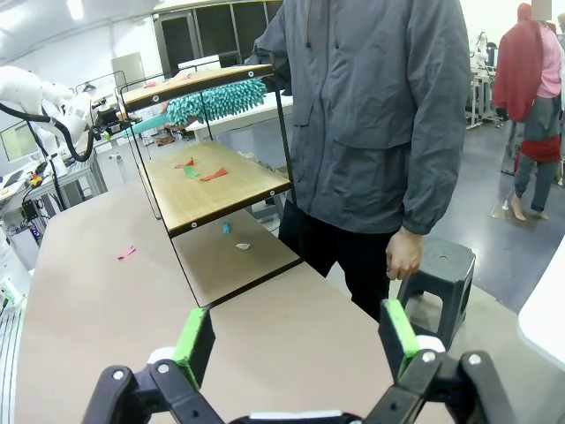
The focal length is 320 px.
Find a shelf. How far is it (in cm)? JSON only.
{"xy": [213, 199], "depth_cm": 48.2}
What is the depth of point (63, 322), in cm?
50.2
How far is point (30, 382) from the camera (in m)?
0.37
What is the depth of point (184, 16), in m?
5.33
